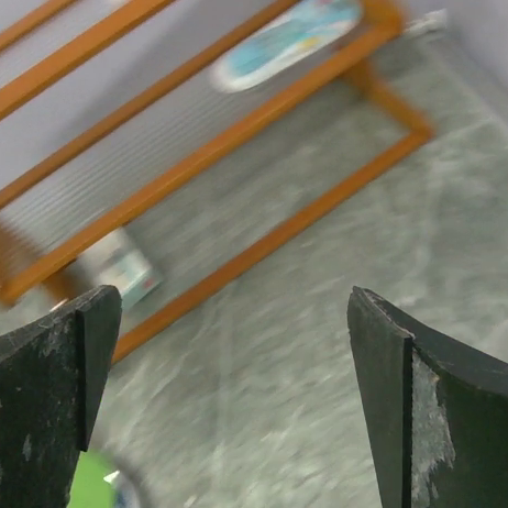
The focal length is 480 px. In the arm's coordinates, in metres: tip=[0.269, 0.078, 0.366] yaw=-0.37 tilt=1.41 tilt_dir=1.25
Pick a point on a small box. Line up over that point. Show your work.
Small box: at (118, 266)
Spot straight below the gripper: (361, 448)
Gap right in the picture ≈ -0.257 m
Gap up in the picture ≈ 0.205 m
Picture right, in the arm's axes = (cos(yaw), sin(yaw)) = (cos(-0.37), sin(-0.37)) = (0.932, -0.362)
Picture up, in the arm's axes = (-sin(yaw), cos(yaw)) = (0.362, 0.932)
Move = gap right · picture right + gap up · picture up = -0.257 · (0.932, -0.362) + 0.205 · (0.362, 0.932) = (-0.165, 0.284) m
Goal = tip + move = (0.269, 0.078) + (-0.165, 0.284) = (0.104, 0.362) m
Distance to move = √((-0.165)² + 0.284²) = 0.328 m
Already lined up (within 0.02 m)? 0.328 ≥ 0.02, so no
